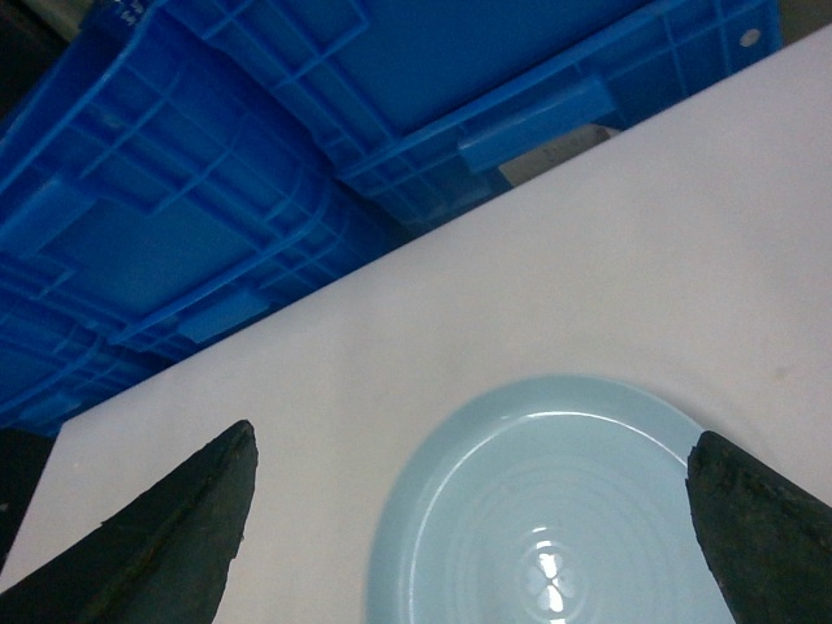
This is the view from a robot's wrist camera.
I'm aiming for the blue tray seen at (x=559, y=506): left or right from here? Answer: I'm going with right.
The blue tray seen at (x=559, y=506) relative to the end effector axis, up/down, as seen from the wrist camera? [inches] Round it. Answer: Just 5 inches down.
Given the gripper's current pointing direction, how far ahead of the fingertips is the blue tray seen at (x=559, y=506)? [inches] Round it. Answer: The blue tray seen at (x=559, y=506) is 4 inches ahead.
